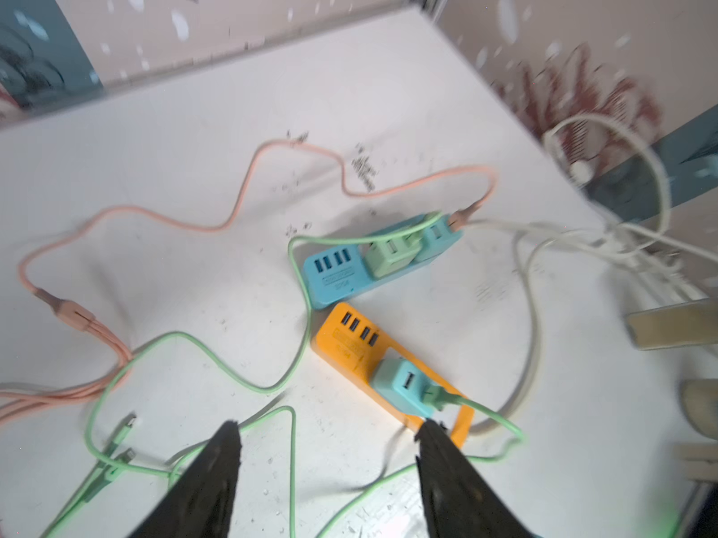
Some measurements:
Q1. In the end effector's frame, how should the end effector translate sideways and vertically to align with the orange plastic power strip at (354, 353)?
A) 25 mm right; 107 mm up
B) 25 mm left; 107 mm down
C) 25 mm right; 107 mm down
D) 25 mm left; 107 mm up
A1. C

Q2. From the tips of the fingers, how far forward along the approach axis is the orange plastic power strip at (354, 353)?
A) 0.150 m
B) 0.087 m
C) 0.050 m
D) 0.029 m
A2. A

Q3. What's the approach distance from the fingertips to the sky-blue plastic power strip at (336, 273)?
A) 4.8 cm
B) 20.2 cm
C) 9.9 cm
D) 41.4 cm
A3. B

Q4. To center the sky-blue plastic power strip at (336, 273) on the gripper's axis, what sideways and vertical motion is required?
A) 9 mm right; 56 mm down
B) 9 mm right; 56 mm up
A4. A

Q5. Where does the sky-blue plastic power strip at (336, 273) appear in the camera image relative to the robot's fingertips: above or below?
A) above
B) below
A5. A

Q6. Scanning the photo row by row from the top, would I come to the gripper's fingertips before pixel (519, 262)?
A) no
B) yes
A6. A

